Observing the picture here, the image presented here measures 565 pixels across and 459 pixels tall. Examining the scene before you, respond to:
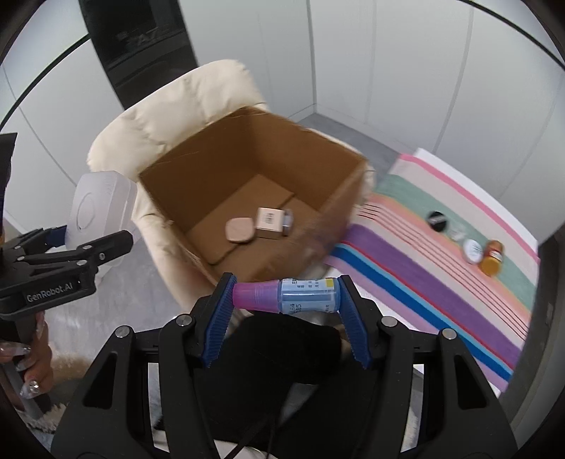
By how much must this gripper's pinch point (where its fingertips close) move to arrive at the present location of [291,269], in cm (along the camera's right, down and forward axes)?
(0.9, 2.7, 17.0)

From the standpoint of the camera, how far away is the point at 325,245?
0.366m

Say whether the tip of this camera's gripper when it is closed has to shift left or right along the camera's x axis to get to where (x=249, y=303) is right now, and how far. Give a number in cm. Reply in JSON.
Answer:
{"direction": "left", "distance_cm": 1.9}

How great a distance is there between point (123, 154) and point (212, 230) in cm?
29.9

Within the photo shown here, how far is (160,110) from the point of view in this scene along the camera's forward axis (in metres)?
0.442

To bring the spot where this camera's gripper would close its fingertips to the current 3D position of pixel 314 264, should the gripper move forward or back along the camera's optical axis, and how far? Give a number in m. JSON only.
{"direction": "forward", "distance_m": 0.259}

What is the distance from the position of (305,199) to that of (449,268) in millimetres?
375

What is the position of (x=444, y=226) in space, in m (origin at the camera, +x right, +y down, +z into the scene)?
(0.367, 0.008, 0.399)

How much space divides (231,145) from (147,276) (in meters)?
0.857

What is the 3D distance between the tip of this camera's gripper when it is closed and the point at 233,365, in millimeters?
215

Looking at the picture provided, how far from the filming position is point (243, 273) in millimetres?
448

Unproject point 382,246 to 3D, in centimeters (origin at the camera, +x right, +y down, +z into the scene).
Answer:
(20.0, 4.8, 40.9)

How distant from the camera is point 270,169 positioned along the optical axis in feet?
1.763

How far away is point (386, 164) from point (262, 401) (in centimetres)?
125.6

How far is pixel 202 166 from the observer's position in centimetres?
43.9

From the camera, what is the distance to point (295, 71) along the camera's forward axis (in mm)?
1110

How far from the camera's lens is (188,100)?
18.88 inches

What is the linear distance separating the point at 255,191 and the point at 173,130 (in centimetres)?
28.1

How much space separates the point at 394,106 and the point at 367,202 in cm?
87.7

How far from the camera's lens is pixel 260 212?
1.522 ft

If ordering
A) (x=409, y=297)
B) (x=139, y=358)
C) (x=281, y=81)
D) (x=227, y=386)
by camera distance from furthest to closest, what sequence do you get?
(x=281, y=81), (x=409, y=297), (x=227, y=386), (x=139, y=358)

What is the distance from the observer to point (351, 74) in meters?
1.021

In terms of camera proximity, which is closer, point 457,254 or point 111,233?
point 111,233

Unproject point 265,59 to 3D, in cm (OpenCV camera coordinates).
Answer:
(-10.2, -88.1, 92.2)

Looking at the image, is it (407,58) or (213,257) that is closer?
(213,257)

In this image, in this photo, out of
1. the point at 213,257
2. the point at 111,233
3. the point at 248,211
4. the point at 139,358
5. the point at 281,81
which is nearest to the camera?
the point at 139,358
